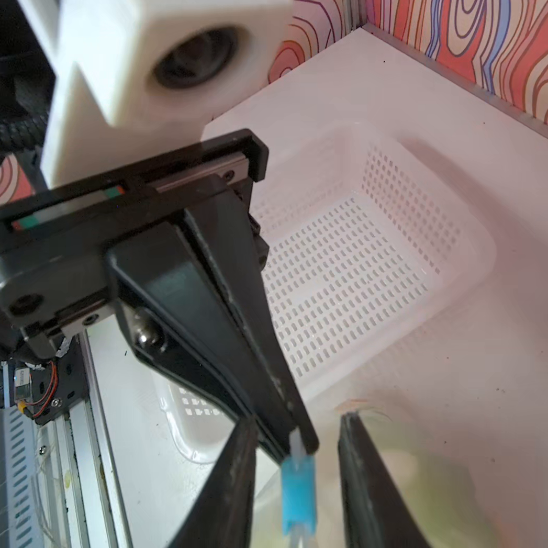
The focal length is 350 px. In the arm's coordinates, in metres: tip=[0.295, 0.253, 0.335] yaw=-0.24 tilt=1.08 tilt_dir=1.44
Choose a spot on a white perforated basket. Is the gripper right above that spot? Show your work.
White perforated basket: at (381, 245)
Where the gripper would land: (300, 437)
Gap right in the picture ~ 0.057 m
Gap up in the picture ~ 0.247 m
Picture right, in the arm's axes = (cos(yaw), sin(yaw)) = (cos(-0.24), sin(-0.24)) = (0.971, -0.238)
Picture up, in the arm's axes = (-sin(yaw), cos(yaw)) = (0.238, 0.971)
Move = gap right * picture right + gap up * picture up = 0.057 * (0.971, -0.238) + 0.247 * (0.238, 0.971) = (0.114, 0.226) m
Target = tip + move = (0.295, 0.253) + (0.114, 0.226) = (0.409, 0.479) m
Distance to move = sqrt(0.114**2 + 0.226**2) = 0.253 m
Lined up (within 0.02 m)? 0.253 >= 0.02, so no
